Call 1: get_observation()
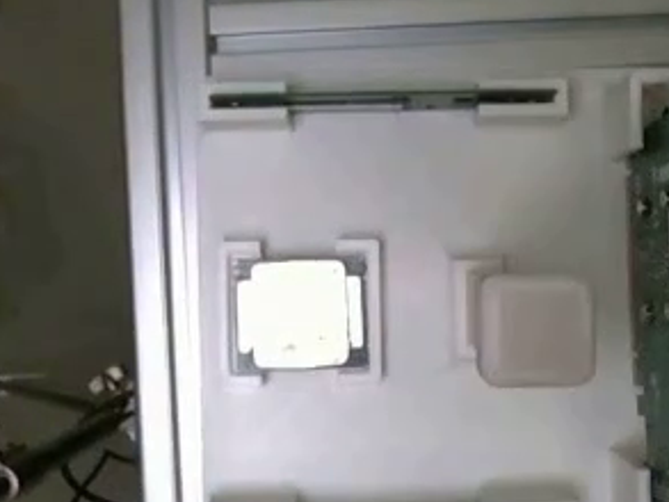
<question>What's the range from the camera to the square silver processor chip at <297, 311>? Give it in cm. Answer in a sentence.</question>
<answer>Looking through the camera, the square silver processor chip at <297, 311> is about 35.7 centimetres away.</answer>
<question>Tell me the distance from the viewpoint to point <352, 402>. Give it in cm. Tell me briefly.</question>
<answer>In camera coordinates, point <352, 402> has a depth of 36.7 centimetres.</answer>
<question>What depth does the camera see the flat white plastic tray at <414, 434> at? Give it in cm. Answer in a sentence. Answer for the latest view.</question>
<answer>The estimated depth of the flat white plastic tray at <414, 434> from the camera is 36.5 centimetres.</answer>
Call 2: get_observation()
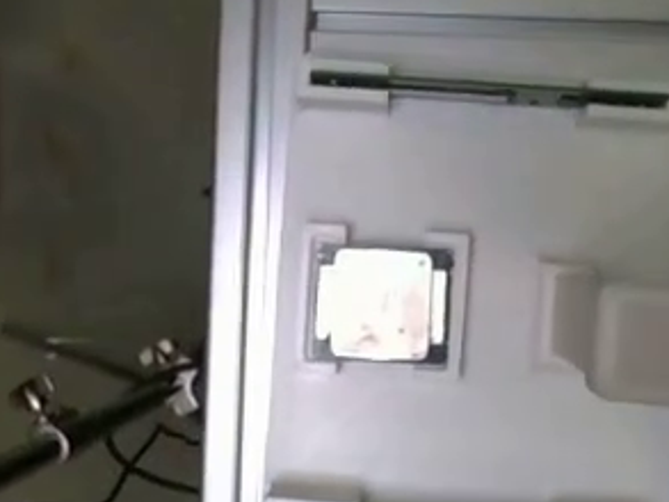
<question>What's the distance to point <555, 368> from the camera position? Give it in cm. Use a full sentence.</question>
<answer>The distance from the camera to point <555, 368> comes out to 34.9 centimetres.</answer>
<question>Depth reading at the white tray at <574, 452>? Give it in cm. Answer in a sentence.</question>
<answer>Relative to the camera, the white tray at <574, 452> sits at a depth of 34.8 centimetres.</answer>
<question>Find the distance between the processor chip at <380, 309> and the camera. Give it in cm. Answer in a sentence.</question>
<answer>The range from the camera to the processor chip at <380, 309> is 34.4 centimetres.</answer>
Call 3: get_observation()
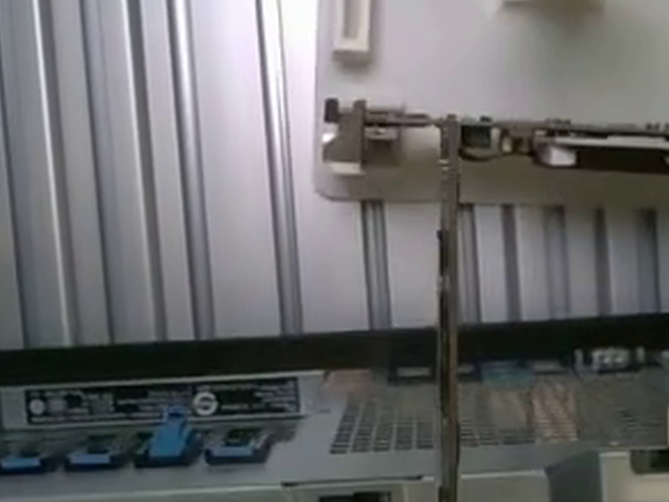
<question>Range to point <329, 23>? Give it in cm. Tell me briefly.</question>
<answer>Along the camera's viewing axis, point <329, 23> is 38.6 centimetres out.</answer>
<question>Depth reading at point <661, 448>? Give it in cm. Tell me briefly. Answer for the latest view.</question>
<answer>Point <661, 448> appears at a camera distance of 23.8 centimetres.</answer>
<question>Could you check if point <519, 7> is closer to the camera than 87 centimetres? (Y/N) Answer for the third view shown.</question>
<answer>Y.</answer>
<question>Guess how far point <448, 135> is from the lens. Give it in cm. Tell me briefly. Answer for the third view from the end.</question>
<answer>Point <448, 135> is at a depth of 36.9 centimetres.</answer>
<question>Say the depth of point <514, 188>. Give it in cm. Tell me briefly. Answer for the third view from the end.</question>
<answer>Looking through the camera, point <514, 188> is about 36.7 centimetres away.</answer>
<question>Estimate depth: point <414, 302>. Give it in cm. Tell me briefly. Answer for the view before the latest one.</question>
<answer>The camera depth at point <414, 302> is 34.3 centimetres.</answer>
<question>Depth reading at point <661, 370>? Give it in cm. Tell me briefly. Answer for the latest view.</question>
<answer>Point <661, 370> appears at a camera distance of 33.4 centimetres.</answer>
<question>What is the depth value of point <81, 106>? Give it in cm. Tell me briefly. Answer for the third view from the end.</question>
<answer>Point <81, 106> is at a depth of 125.5 centimetres.</answer>
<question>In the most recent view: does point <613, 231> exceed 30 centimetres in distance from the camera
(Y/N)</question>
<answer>Y.</answer>
